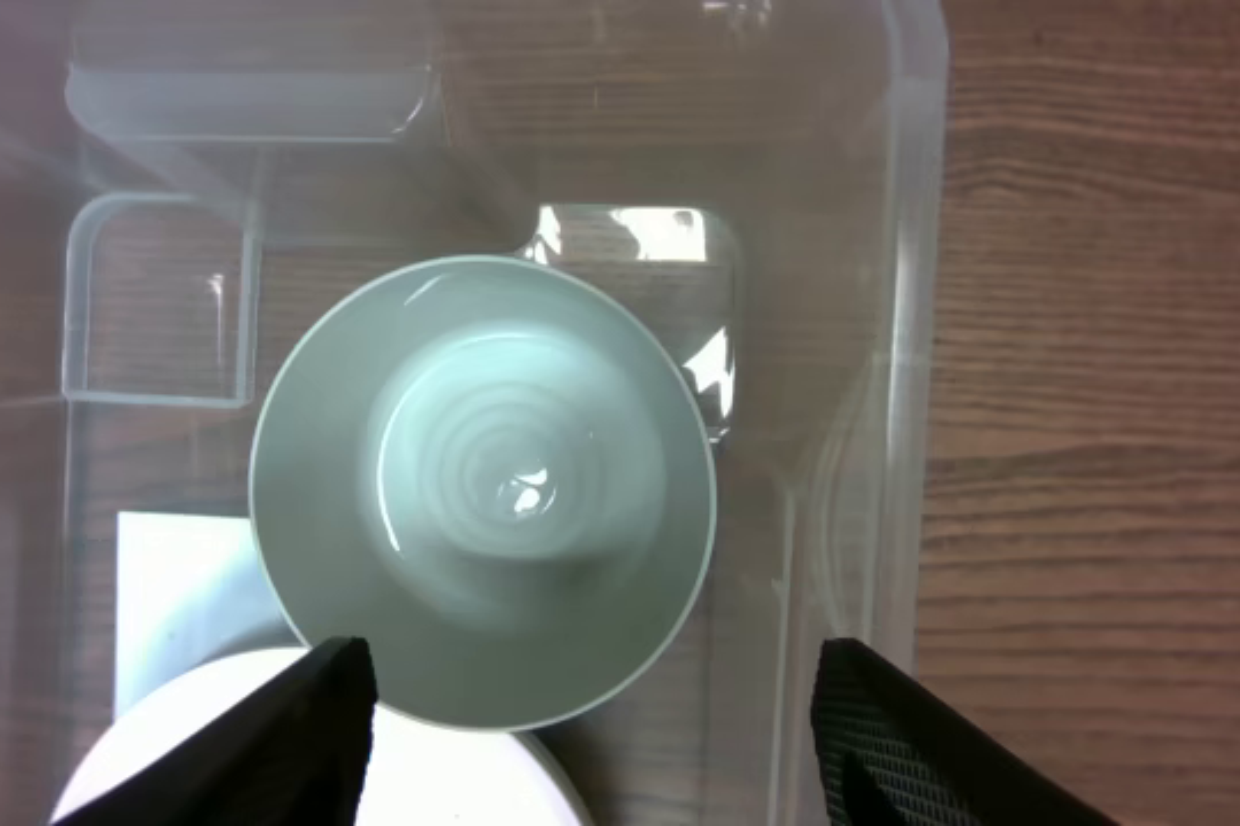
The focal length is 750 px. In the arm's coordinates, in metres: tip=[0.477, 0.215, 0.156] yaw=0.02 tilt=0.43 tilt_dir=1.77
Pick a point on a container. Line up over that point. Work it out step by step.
Container: pixel (742, 214)
Going straight down, the gripper lands at: (619, 524)
Error right in the picture: about 0.040 m
Error up in the picture: about 0.100 m
Picture right, in the arm's axes = (cos(yaw), sin(yaw)) = (cos(0.02), sin(0.02)) = (1.000, 0.020)
Picture up, in the arm's axes = (-sin(yaw), cos(yaw)) = (-0.020, 1.000)
Move = error right * picture right + error up * picture up = 0.040 * (1.000, 0.020) + 0.100 * (-0.020, 1.000) = (0.038, 0.101) m
Goal = tip + move = (0.477, 0.215) + (0.038, 0.101) = (0.515, 0.316) m
Length of the move = sqrt(0.038^2 + 0.101^2) = 0.108 m
Lined up before the move (within 0.02 m)? 0.108 >= 0.02, so no
